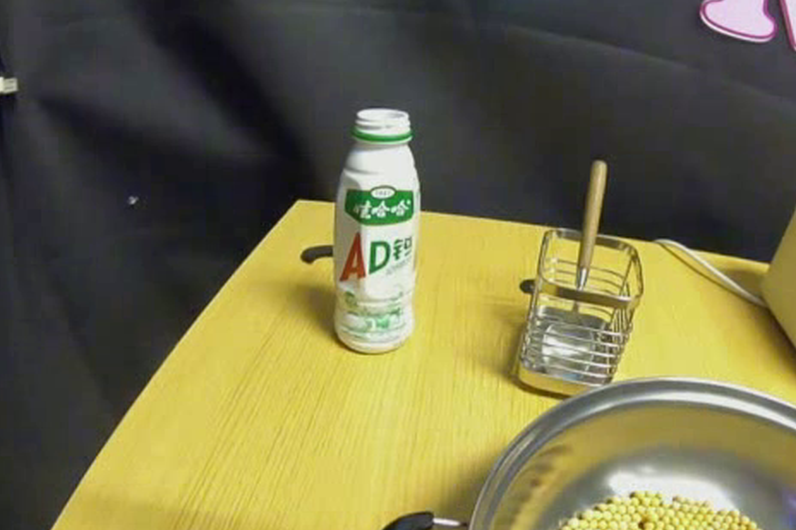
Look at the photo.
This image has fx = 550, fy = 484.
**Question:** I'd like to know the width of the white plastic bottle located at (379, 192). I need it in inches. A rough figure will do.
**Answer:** 2 in

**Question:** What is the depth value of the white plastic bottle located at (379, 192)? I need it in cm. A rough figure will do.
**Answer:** 35 cm

